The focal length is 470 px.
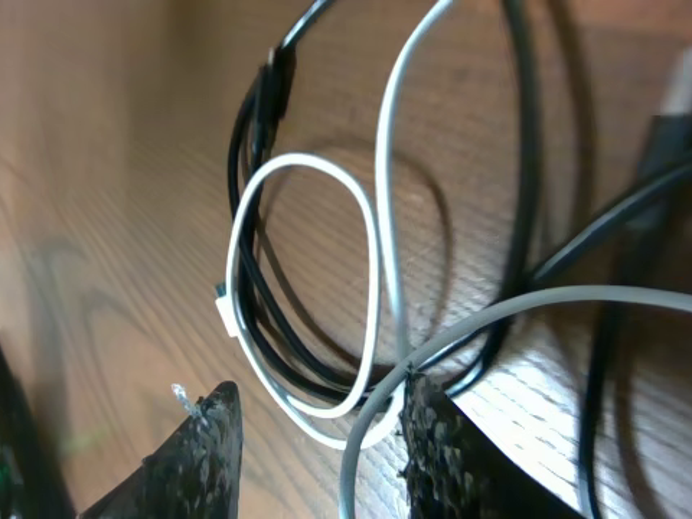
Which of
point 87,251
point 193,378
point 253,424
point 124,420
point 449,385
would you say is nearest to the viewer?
point 449,385

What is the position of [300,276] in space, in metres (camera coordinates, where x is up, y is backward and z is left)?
(-0.006, -0.172, 0.017)

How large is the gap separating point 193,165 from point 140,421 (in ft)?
0.495

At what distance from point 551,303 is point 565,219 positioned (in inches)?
0.79

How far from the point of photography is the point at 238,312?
187 millimetres

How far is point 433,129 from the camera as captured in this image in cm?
13.6

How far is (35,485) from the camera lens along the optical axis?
1.149 ft

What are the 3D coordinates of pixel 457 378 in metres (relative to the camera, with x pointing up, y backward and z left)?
(-0.033, -0.132, -0.031)

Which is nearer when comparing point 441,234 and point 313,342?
point 441,234

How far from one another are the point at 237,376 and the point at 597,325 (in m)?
0.141

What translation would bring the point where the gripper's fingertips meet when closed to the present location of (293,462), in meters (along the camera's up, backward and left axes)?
(-0.043, -0.082, 0.013)

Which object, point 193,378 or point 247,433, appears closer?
point 247,433

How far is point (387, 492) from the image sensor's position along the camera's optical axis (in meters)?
0.150

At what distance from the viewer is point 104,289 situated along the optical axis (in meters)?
0.288

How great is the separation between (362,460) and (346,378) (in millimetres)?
27

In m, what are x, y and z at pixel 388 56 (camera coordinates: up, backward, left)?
(0.062, -0.145, -0.013)

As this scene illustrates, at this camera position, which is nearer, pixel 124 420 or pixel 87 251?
pixel 124 420

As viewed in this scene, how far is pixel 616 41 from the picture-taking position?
10.7cm

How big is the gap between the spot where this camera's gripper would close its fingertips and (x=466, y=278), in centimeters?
6.1

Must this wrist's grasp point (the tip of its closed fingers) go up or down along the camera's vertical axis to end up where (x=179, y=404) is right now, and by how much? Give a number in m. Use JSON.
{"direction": "down", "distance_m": 0.039}

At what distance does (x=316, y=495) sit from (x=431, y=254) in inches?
3.93

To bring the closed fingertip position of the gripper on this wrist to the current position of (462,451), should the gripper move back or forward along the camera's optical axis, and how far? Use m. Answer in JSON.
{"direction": "back", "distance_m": 0.027}

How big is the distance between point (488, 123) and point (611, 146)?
3.0 centimetres

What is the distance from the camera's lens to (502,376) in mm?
125

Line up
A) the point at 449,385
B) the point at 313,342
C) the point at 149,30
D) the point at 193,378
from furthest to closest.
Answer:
the point at 149,30 → the point at 193,378 → the point at 313,342 → the point at 449,385

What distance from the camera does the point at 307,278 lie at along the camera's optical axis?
17.0cm

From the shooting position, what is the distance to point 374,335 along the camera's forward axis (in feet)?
0.481
